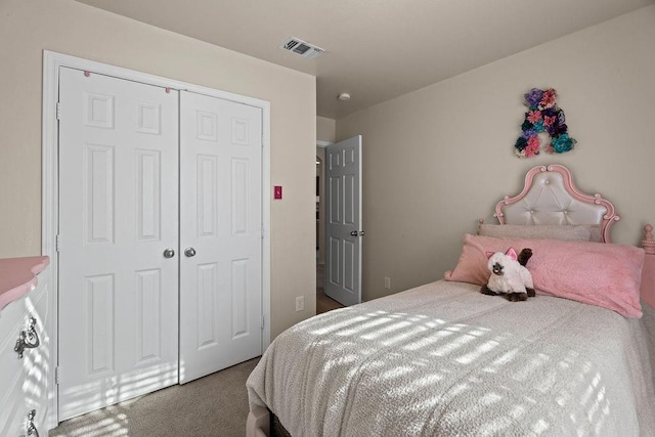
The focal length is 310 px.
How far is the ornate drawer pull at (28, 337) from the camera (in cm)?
87.3
